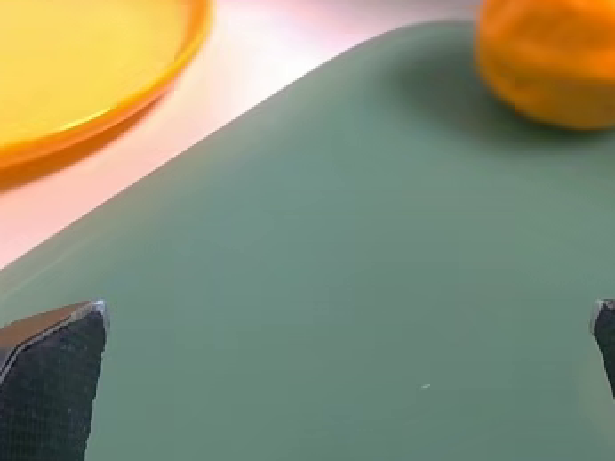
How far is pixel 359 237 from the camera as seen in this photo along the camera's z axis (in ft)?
0.671

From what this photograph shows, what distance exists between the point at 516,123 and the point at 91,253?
151mm

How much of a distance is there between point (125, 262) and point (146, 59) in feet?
0.355

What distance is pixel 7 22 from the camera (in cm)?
29.2

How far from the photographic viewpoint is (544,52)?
0.221 meters

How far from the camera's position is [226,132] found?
0.241 metres

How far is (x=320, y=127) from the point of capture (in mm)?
245

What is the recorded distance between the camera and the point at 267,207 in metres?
0.213

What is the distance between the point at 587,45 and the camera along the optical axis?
21.3cm

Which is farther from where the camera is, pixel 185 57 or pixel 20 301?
pixel 185 57

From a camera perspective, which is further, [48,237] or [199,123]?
[199,123]

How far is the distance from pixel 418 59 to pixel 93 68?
4.96 inches

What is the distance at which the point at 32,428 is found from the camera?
0.074 m

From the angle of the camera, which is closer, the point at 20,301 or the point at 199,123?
the point at 20,301

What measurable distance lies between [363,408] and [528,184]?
10.3 centimetres

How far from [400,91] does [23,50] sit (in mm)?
148

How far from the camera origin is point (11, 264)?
0.628ft

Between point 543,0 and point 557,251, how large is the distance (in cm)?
7.7

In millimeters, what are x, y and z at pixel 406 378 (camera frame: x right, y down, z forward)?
(24, 36, 167)

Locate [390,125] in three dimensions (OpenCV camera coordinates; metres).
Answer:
(0.029, -0.036, 0.247)

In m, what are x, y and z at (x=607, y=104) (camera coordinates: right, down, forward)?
(0.095, -0.040, 0.226)
